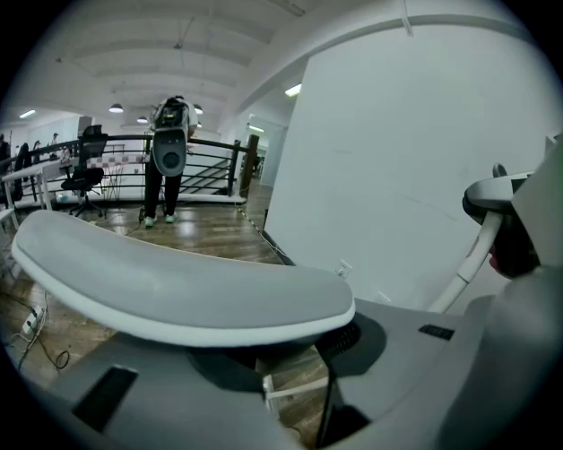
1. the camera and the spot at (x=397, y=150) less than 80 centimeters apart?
Yep
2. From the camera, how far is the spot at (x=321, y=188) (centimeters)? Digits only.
86.9
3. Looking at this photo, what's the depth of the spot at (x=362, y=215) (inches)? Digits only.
25.4
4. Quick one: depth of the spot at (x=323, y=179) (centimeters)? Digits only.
85.3
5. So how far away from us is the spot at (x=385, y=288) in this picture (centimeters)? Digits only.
52.9
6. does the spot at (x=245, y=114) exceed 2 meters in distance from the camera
Yep
